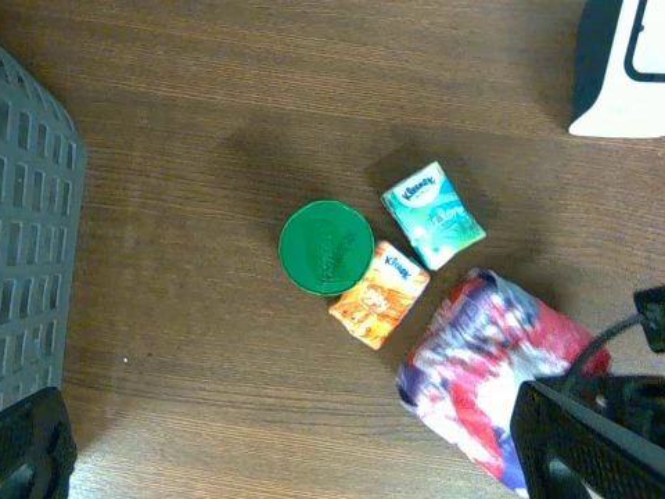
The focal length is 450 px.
measured depth of the teal packet at pixel x=423, y=203: 36.1 centimetres
the green lid at pixel x=327, y=243 grip opening: 6.4 centimetres
width (the teal packet at pixel x=423, y=203): 5.0 centimetres
distance camera to the green lid at pixel x=327, y=243: 31.0 centimetres
